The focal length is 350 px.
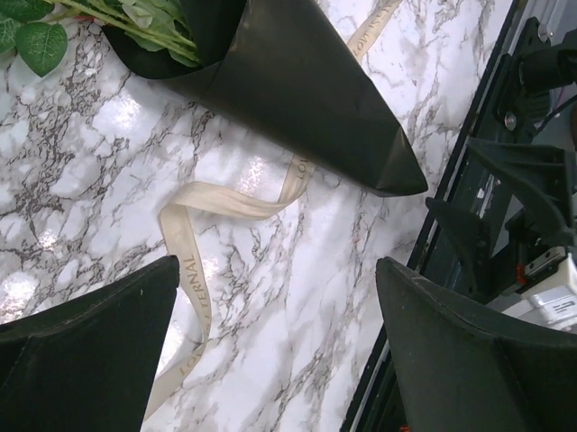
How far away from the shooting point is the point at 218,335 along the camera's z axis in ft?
1.10

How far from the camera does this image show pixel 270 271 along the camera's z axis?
36.0 centimetres

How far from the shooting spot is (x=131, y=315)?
4.21 inches

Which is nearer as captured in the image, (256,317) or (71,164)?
(71,164)

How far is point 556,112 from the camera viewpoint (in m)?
0.61

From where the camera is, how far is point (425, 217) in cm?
47.5

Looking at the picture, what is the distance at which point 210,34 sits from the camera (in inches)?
10.74

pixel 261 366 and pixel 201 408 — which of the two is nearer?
pixel 201 408

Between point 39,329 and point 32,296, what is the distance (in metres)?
0.23

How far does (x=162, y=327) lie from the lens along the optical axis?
0.437 ft

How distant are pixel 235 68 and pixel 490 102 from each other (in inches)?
17.39

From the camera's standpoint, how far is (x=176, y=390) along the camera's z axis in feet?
1.04

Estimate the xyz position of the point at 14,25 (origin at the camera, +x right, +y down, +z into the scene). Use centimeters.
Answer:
(-18.5, -13.1, 23.5)

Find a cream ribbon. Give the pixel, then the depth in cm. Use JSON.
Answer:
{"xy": [184, 244], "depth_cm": 31.5}

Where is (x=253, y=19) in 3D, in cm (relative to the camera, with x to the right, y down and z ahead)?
(-2.7, -14.4, 25.1)

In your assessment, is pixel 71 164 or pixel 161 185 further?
pixel 161 185

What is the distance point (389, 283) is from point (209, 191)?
204mm

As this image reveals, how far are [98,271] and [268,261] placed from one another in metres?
0.15
